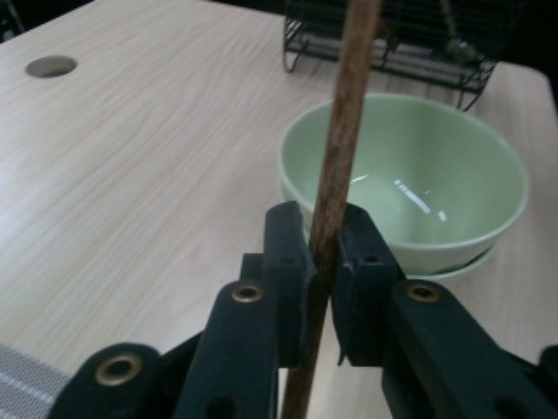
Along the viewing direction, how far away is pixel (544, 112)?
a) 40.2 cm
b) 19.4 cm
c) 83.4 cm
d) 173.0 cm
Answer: a
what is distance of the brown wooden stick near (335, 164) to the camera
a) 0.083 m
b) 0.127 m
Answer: a
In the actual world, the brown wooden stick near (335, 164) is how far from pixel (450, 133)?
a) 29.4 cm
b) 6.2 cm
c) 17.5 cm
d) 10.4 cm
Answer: c
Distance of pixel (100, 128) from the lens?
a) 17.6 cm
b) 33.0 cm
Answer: b
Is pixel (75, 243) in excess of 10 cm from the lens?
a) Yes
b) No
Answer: a
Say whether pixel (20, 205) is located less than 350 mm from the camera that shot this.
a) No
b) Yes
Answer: b
